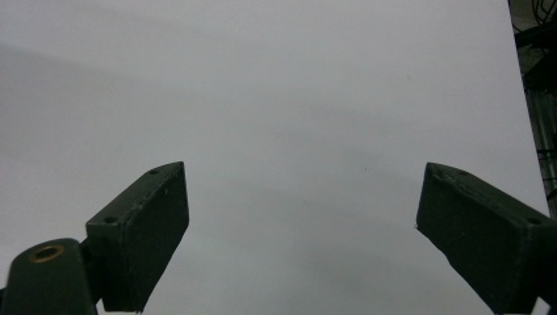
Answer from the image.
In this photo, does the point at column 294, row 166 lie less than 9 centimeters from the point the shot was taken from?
no

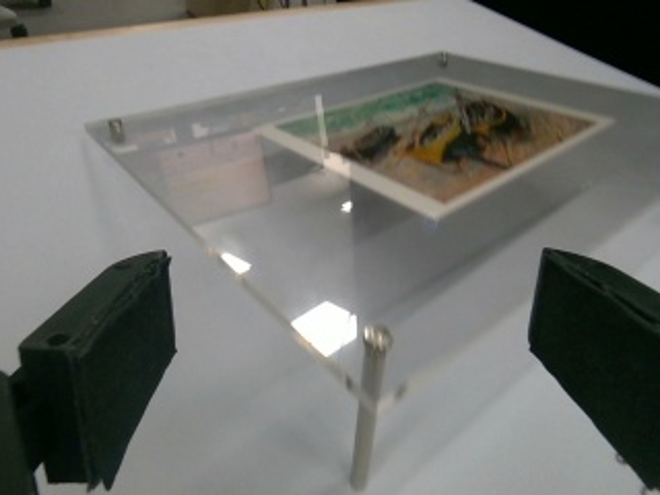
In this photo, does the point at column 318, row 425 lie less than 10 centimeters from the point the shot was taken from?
no

